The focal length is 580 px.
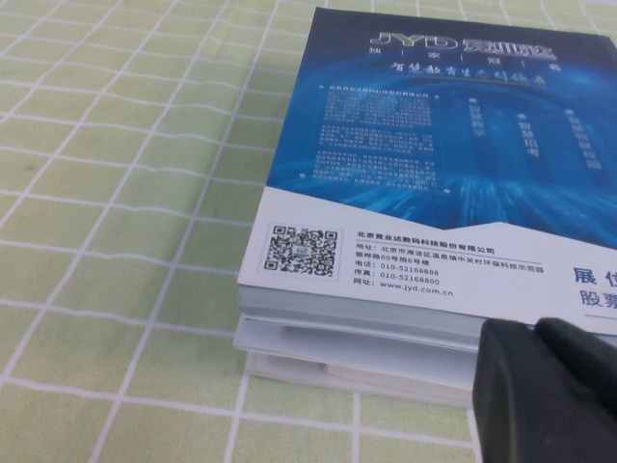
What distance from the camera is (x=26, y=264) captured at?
0.291 meters

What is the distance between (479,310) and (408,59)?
8.10 inches

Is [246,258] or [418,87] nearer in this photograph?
[246,258]

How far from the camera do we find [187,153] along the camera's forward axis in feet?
1.227

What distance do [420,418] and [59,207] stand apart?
221mm

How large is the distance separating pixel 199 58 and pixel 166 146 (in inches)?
5.17

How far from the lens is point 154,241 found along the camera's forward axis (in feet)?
1.017

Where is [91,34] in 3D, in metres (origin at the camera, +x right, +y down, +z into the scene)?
(-0.178, -0.173, 0.496)

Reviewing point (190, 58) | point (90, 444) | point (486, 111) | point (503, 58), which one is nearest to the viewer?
point (90, 444)

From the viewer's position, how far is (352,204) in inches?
10.01

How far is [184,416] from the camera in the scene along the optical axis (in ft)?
0.769

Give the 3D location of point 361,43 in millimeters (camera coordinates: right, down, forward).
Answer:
(38, -127, 381)

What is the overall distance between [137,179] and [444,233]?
0.635 feet

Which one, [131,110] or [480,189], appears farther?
[131,110]

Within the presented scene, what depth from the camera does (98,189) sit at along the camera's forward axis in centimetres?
34.0

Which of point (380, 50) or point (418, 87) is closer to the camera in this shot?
point (418, 87)

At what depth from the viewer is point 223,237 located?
0.317m

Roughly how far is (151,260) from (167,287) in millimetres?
22

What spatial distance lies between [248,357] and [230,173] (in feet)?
0.478

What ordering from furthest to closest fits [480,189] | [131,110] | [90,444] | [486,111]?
[131,110], [486,111], [480,189], [90,444]

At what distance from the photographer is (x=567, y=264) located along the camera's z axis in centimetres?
23.3

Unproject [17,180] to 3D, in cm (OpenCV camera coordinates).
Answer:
(-16.5, -3.4, 34.0)

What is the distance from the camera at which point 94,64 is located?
0.457m
